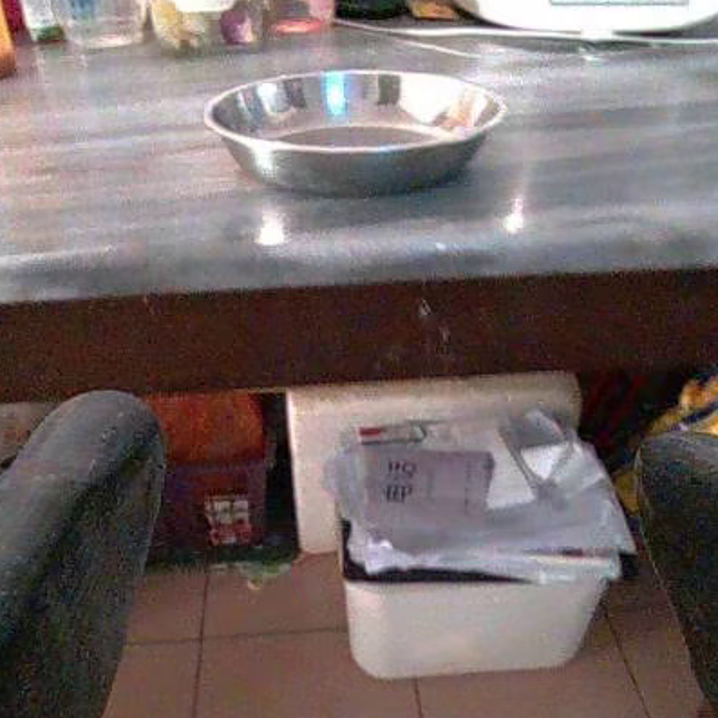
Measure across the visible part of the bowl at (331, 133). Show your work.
Real size ≈ 12.6 cm
Endpoints: (219, 133), (485, 133)
Apparent size = 485 - 219 = 266 px
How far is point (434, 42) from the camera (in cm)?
66.9
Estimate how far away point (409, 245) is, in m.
0.318
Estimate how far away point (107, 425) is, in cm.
8.7
